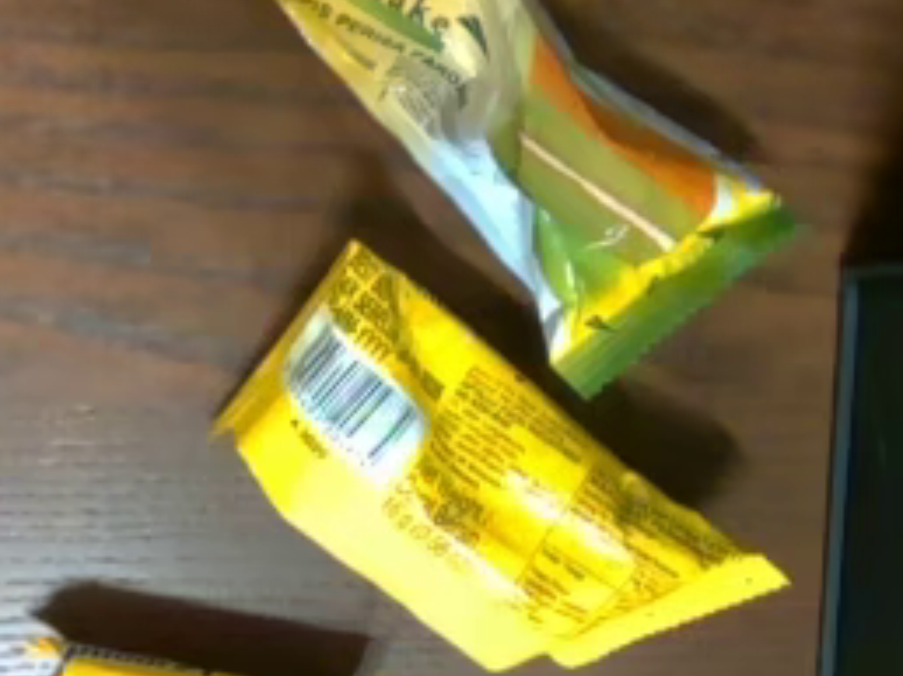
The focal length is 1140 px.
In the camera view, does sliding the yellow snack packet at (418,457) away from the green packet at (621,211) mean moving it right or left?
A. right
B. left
B.

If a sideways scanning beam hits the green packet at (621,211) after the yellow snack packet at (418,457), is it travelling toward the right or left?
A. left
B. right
B.

